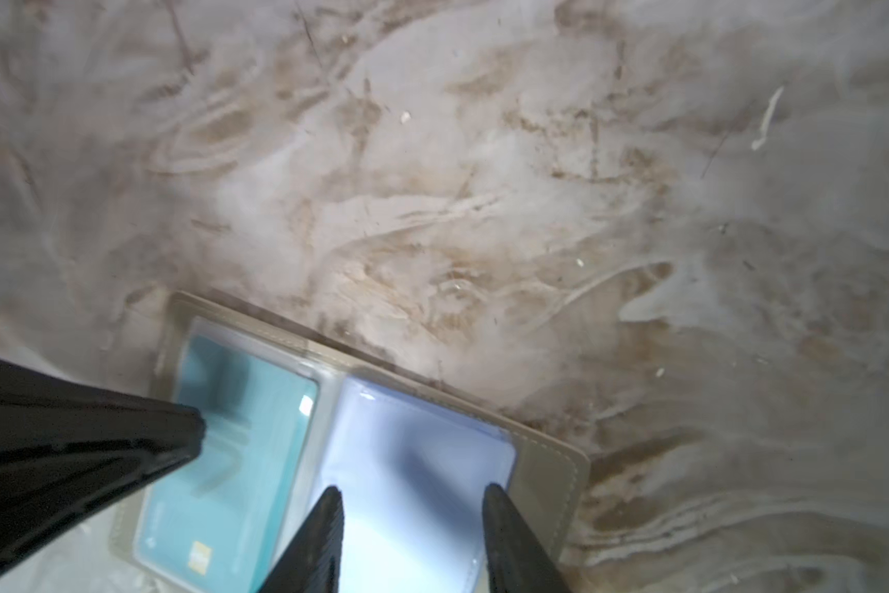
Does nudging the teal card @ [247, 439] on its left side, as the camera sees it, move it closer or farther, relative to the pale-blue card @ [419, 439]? Closer.
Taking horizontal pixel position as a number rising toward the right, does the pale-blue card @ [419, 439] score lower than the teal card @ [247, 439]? No.
